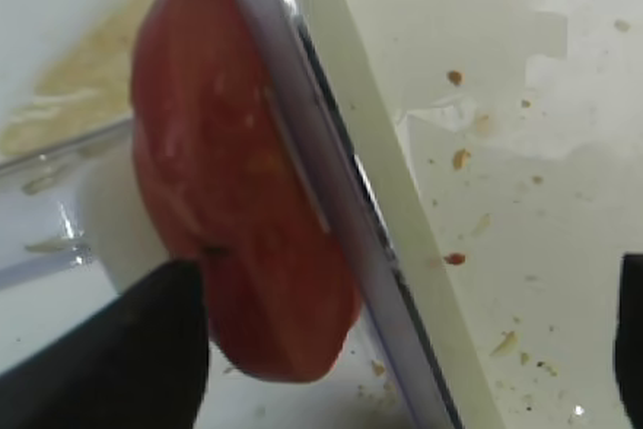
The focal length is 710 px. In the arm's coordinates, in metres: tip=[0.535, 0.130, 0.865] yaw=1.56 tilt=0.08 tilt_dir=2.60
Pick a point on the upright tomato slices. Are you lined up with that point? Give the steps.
Upright tomato slices: pixel (232, 207)
Where the gripper would land: (397, 158)
Gap right in the picture: about -0.034 m
Gap up in the picture: about 0.009 m, after correcting for the viewing angle (in raw pixels, the point is below the landing spot)
Picture right, in the arm's axes = (cos(yaw), sin(yaw)) = (cos(1.56), sin(1.56)) = (0.011, 1.000)
Picture up, in the arm's axes = (-sin(yaw), cos(yaw)) = (-1.000, 0.011)
Move = gap right * picture right + gap up * picture up = -0.034 * (0.011, 1.000) + 0.009 * (-1.000, 0.011) = (-0.009, -0.034) m
New position = tip + move = (0.535, 0.130) + (-0.009, -0.034) = (0.526, 0.096) m
Length of the move = sqrt((-0.009)^2 + (-0.034)^2) = 0.035 m
Lined up (within 0.02 m)? 0.035 >= 0.02, so no
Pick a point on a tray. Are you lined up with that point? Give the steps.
Tray: pixel (524, 120)
Where the gripper would land: (397, 158)
Gap right in the picture: about 0.035 m
Gap up in the picture: about 0.010 m
Picture right, in the arm's axes = (cos(yaw), sin(yaw)) = (cos(1.56), sin(1.56)) = (0.011, 1.000)
Picture up, in the arm's axes = (-sin(yaw), cos(yaw)) = (-1.000, 0.011)
Move = gap right * picture right + gap up * picture up = 0.035 * (0.011, 1.000) + 0.010 * (-1.000, 0.011) = (-0.010, 0.035) m
New position = tip + move = (0.535, 0.130) + (-0.010, 0.035) = (0.525, 0.165) m
Length of the move = sqrt((-0.010)^2 + 0.035^2) = 0.036 m
Lined up (within 0.02 m)? 0.036 >= 0.02, so no
